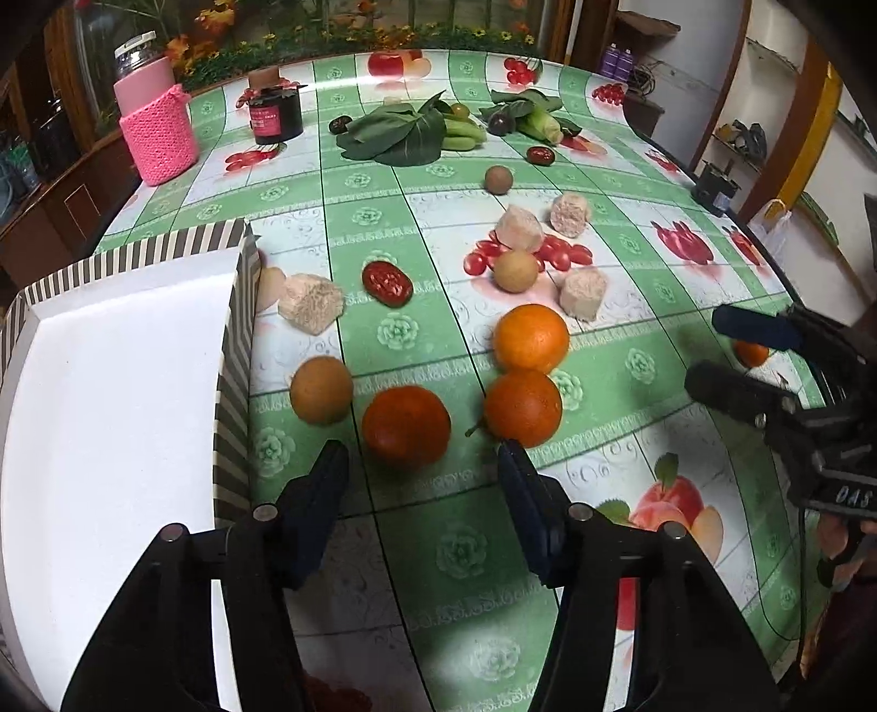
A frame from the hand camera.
Q1. Edge to edge, how wide is the pale round fruit at (321, 389)? I need it in inches. Round it.
A1. 1 in

Q2. I want to know how far the tan round fruit at (497, 179) is from the camera.
[A] 6 in
[B] 9 in
A2. B

Q3. Which object has the greater depth, the big orange at (531, 337) or the red date at (385, 280)?
[A] the big orange
[B] the red date
A3. B

